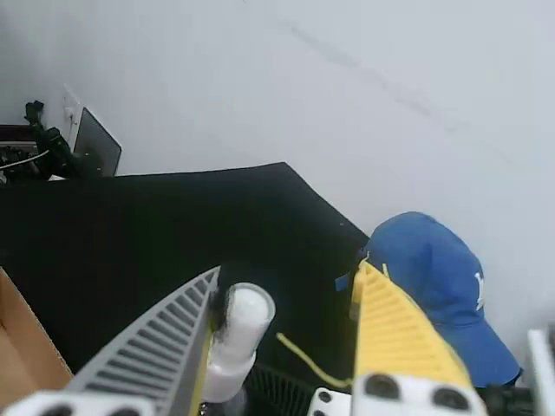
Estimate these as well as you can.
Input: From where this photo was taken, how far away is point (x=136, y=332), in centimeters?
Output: It's about 9.2 cm away.
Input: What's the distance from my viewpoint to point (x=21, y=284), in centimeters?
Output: Close to 37.3 cm.
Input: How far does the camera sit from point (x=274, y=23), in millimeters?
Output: Close to 755 mm.
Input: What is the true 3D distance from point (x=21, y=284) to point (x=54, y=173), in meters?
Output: Looks like 1.156 m.
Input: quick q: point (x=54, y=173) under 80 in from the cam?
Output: Yes
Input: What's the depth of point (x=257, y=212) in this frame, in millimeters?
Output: I'd estimate 635 mm.
